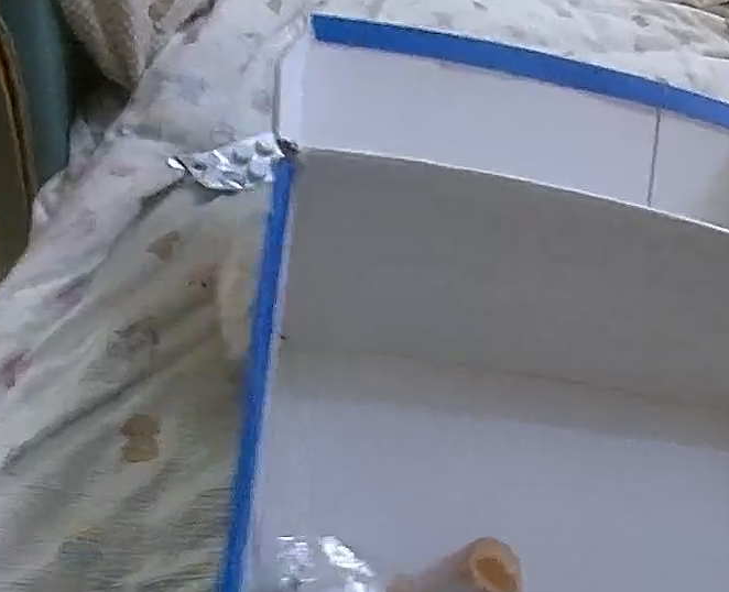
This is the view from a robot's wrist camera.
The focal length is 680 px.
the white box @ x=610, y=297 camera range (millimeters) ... 277
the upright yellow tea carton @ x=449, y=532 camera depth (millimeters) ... not in the image
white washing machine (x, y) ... no white washing machine visible
